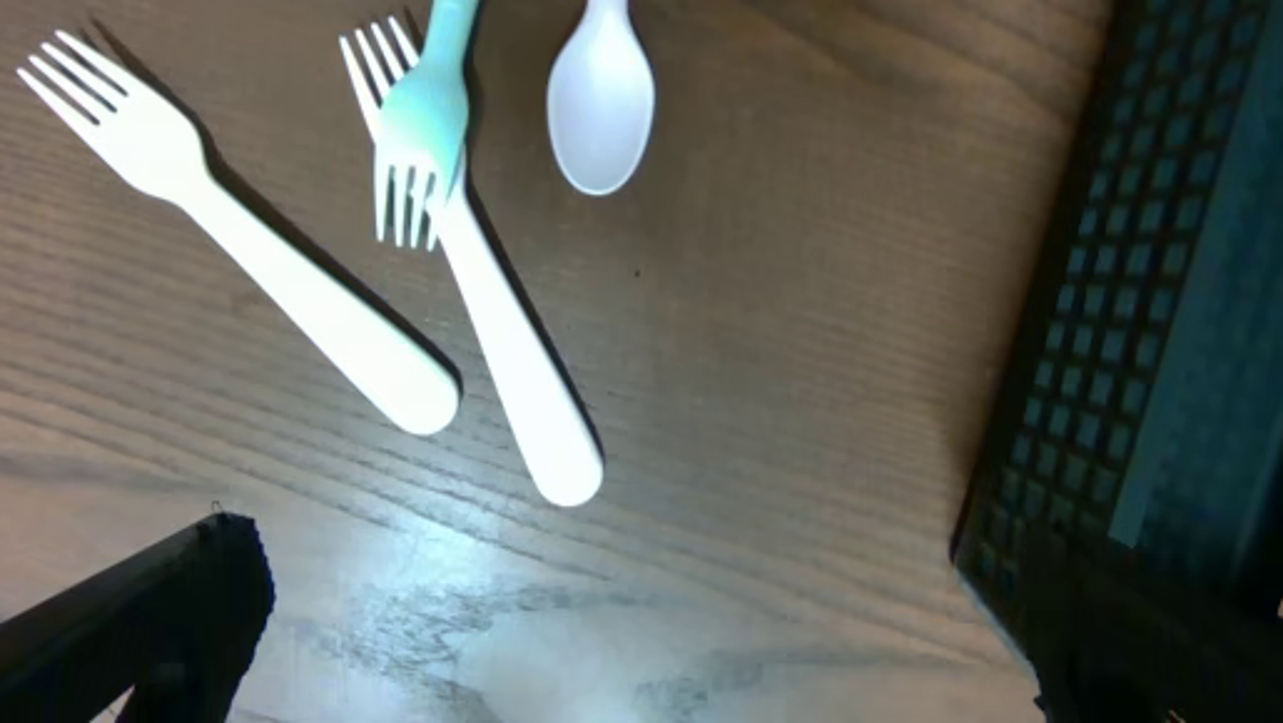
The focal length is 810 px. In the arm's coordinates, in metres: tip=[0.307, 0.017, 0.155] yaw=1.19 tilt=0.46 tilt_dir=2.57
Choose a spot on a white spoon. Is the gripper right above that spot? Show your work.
White spoon: at (604, 83)
Going straight down, the gripper lands at: (581, 379)
Offset right in the image ≈ 0.007 m
Offset up in the image ≈ 0.093 m
Image right, in the arm's axes = (cos(yaw), sin(yaw)) = (cos(1.19), sin(1.19)) = (0.372, 0.928)
Image up, in the arm's axes = (-sin(yaw), cos(yaw)) = (-0.928, 0.372)
Move = offset right × image right + offset up × image up = 0.007 × (0.372, 0.928) + 0.093 × (-0.928, 0.372) = (-0.084, 0.041) m
New position = tip + move = (0.307, 0.017) + (-0.084, 0.041) = (0.223, 0.058) m
Distance to move = √((-0.084)² + 0.041²) = 0.093 m
Lined up (within 0.02 m)? 0.093 ≥ 0.02, so no
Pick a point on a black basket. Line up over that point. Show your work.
Black basket: at (1207, 427)
Going straight down, the gripper lands at: (581, 379)
Offset right in the image ≈ 0.215 m
Offset up in the image ≈ -0.017 m
Image right, in the arm's axes = (cos(yaw), sin(yaw)) = (cos(1.19), sin(1.19)) = (0.372, 0.928)
Image up, in the arm's axes = (-sin(yaw), cos(yaw)) = (-0.928, 0.372)
Move = offset right × image right + offset up × image up = 0.215 × (0.372, 0.928) + (-0.017) × (-0.928, 0.372) = (0.096, 0.193) m
New position = tip + move = (0.307, 0.017) + (0.096, 0.193) = (0.403, 0.210) m
Distance to move = √(0.096² + 0.193²) = 0.216 m
Lined up to begin with (within 0.02 m)? 0.216 ≥ 0.02, so no
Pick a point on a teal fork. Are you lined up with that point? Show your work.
Teal fork: at (419, 148)
Going straight down, the gripper lands at: (581, 379)
Offset right in the image ≈ -0.049 m
Offset up in the image ≈ 0.071 m
Image right, in the arm's axes = (cos(yaw), sin(yaw)) = (cos(1.19), sin(1.19)) = (0.372, 0.928)
Image up, in the arm's axes = (-sin(yaw), cos(yaw)) = (-0.928, 0.372)
Move = offset right × image right + offset up × image up = -0.049 × (0.372, 0.928) + 0.071 × (-0.928, 0.372) = (-0.084, -0.019) m
New position = tip + move = (0.307, 0.017) + (-0.084, -0.019) = (0.223, -0.002) m
Distance to move = √((-0.084)² + (-0.019)²) = 0.086 m
Lined up (within 0.02 m)? 0.086 ≥ 0.02, so no
